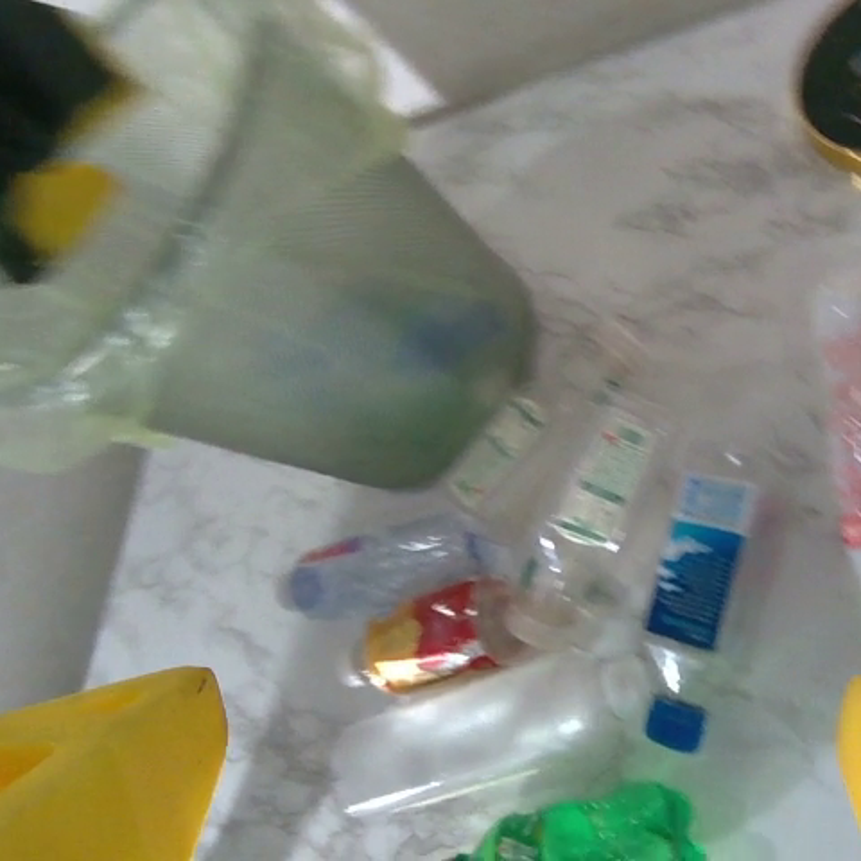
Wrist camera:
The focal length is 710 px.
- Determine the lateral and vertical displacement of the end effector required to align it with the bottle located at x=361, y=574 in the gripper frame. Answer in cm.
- 12.2 centimetres left, 22.7 centimetres down
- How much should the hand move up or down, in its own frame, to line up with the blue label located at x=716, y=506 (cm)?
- 11.8 centimetres down
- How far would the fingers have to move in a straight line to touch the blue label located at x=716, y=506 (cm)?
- 29.8 centimetres
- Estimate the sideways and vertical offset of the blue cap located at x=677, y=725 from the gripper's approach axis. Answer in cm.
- 7.5 centimetres right, 21.8 centimetres down
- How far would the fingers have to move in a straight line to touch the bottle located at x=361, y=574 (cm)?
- 43.0 centimetres
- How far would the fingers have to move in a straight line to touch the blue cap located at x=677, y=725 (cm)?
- 30.6 centimetres
